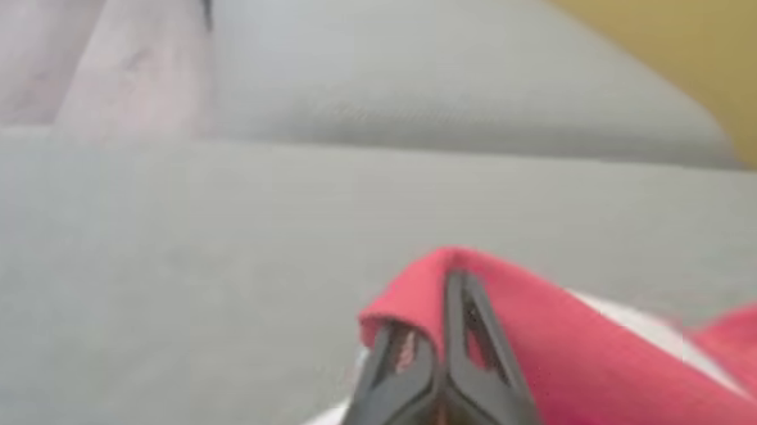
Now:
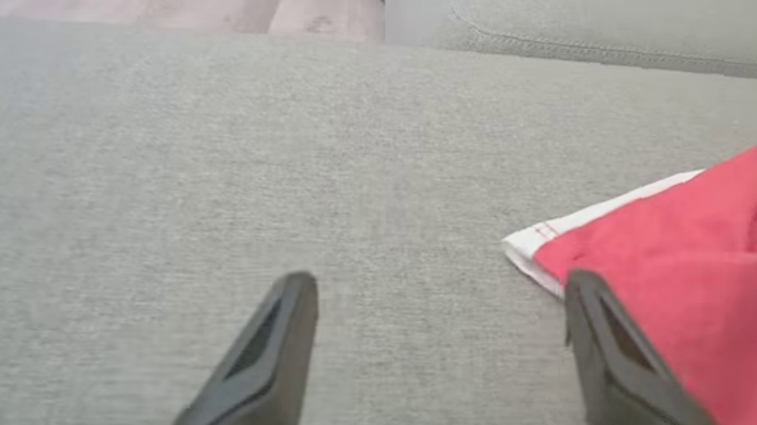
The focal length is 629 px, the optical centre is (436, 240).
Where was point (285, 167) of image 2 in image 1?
[33, 401]
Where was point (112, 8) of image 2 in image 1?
out of view
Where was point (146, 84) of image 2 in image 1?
out of view
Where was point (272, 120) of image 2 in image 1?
[22, 311]
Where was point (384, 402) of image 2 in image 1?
out of view
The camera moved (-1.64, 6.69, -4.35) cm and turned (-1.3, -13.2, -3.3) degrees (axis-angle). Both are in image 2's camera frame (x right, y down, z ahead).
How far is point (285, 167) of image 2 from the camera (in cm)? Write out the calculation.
Match in image 1: (33, 401)
Lens distortion: small
With the camera's turn undone = (33, 401) rotated by (1.3, 13.2, 3.3) degrees = (208, 352)
Parallax in y = 352 - 167 = 185 px
Pixels from centre = 352 - 240 = 112 px
Depth = (focal length * move down - pixels from centre * move ahead) / parallax = (629 * 6.69 - 112 * (-4.35)) / 185 = (4208.01 - (-487.2)) / 185 = 4695.21 / 185 = 25.4 cm
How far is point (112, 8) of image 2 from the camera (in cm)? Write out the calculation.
Match in image 1: out of view, so can't triangulate
Estimated depth: about 143.3 cm
